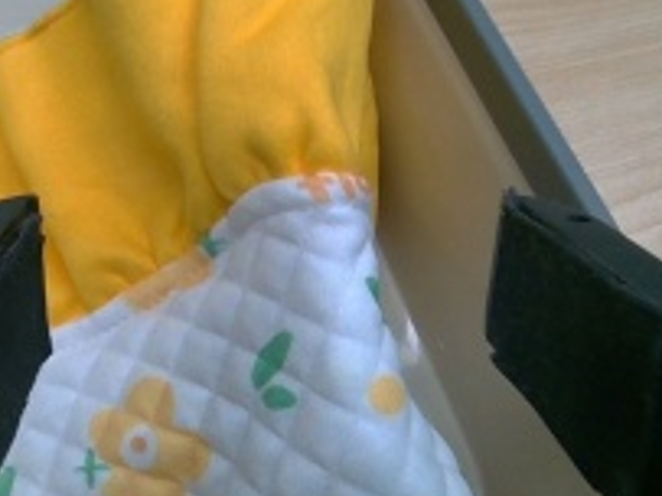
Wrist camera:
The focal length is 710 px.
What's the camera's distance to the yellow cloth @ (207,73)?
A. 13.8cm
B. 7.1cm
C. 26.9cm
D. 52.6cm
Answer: A
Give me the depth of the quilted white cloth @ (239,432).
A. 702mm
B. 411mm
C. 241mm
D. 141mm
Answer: D
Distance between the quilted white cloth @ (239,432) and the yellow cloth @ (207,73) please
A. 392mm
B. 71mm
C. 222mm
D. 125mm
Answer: B
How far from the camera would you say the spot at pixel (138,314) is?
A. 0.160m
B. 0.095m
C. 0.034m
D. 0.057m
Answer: A
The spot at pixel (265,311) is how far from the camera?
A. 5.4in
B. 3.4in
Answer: A
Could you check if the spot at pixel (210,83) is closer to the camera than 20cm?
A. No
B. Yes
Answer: B
